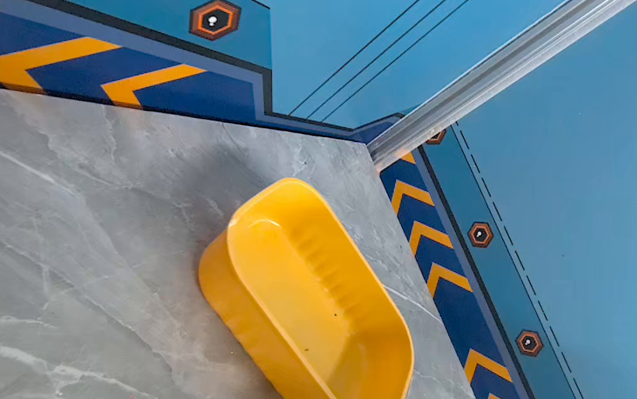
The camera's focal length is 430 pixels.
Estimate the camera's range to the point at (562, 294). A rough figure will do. approximately 65 cm
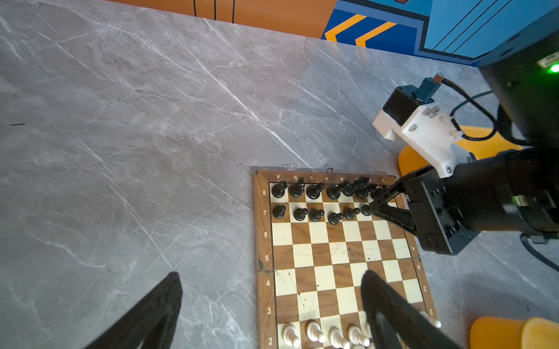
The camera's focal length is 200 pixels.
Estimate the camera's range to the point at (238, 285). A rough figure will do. approximately 23 cm
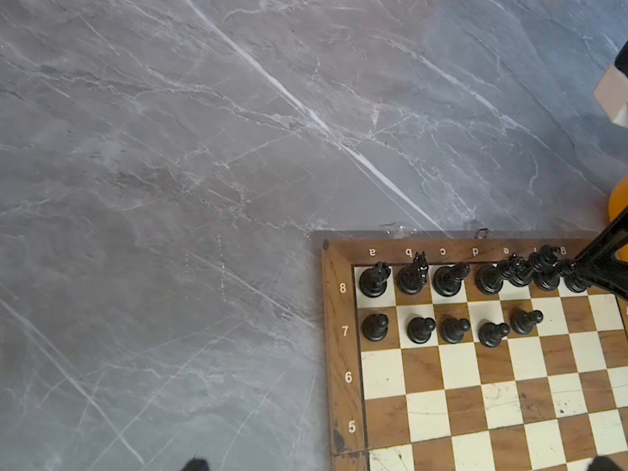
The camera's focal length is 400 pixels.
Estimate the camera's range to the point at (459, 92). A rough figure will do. approximately 35 cm
